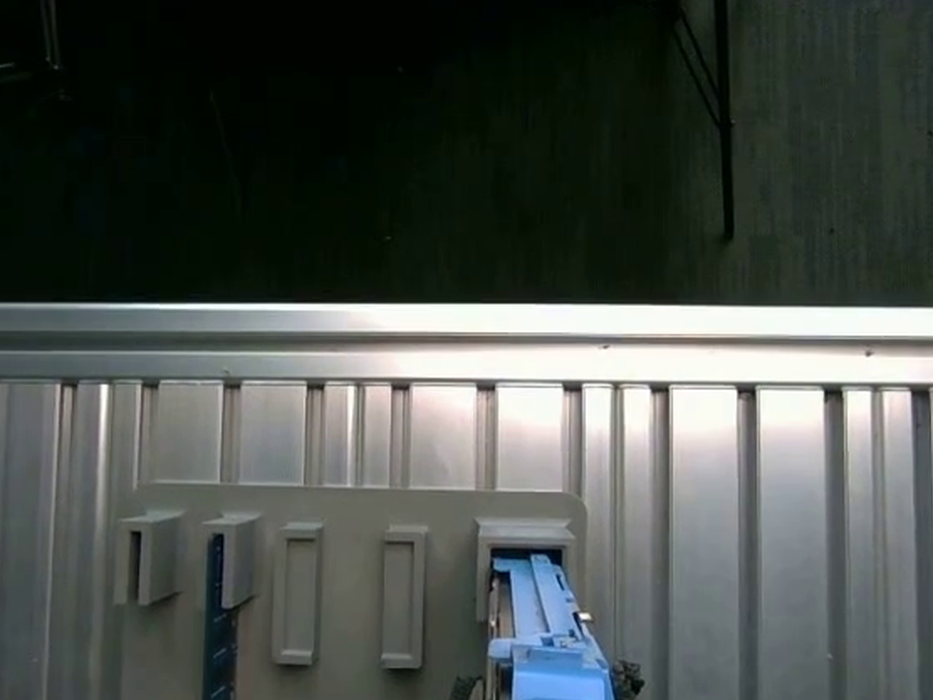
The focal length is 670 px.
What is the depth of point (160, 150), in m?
1.137
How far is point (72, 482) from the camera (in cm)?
30.3
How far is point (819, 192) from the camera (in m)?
1.081
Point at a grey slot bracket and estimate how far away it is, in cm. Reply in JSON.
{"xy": [148, 539], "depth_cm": 27.5}
